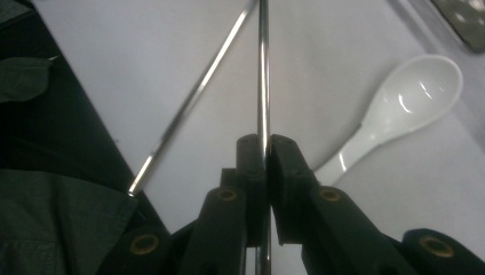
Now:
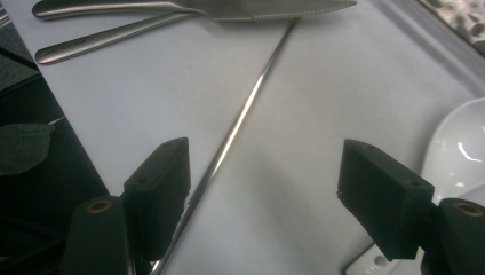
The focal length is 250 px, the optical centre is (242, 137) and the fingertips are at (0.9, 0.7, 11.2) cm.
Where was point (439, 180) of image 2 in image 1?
[376, 126]
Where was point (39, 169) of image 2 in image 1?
[41, 99]
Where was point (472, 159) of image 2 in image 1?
[407, 111]
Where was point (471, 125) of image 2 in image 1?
[413, 80]
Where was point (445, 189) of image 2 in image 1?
[378, 133]
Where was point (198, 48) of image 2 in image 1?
out of view
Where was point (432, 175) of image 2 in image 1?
[372, 122]
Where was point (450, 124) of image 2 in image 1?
[396, 77]
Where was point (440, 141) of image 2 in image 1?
[385, 92]
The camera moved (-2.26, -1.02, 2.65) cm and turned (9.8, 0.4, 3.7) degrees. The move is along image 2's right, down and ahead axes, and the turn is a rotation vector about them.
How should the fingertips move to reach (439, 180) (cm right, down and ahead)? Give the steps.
In image 1: (376, 126)
Lens distortion: small
Without the rotation = (376, 126) rotated by (-9.8, -0.4, -3.7) degrees = (375, 160)
Shift in x = 375 − 439 = -64 px
Pixels from centre = 375 − 242 = 133 px
Depth = (focal length × move right − pixels from centre × move ahead) / shift = (250 × (-2.26) − 133 × 2.65) / (-64) = (-565 − 352.45) / (-64) = -917.45 / (-64) = 14.3 cm
Right of the camera ≈ 11.5 cm
Down from the camera ≈ 2.5 cm
From the fingertips = (right, down, depth) − fingertips = (11.5, 2.5, 14.3) − (0.9, 0.7, 11.2) = (10.6, 1.8, 3.1) cm
Would the fingertips close on that exact spot? no
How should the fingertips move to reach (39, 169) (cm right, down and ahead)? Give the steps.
In image 1: (41, 99)
Lens distortion: small
Without the rotation = (41, 99) rotated by (-9.8, -0.4, -3.7) degrees = (39, 155)
Shift in y = 155 − 169 = -14 px
Pixels from centre = 155 − 137 = 18 px
Depth = (focal length × move down − pixels from centre × move ahead) / shift = (250 × (-1.02) − 18 × 2.65) / (-14) = (-255 − 47.7) / (-14) = -302.7 / (-14) = 21.6 cm
Right of the camera ≈ -17.8 cm
Down from the camera ≈ 2.7 cm
From the fingertips = (right, down, depth) − fingertips = (-17.8, 2.7, 21.6) − (0.9, 0.7, 11.2) = (-18.7, 2.0, 10.4) cm
Would the fingertips close on that exact spot? no
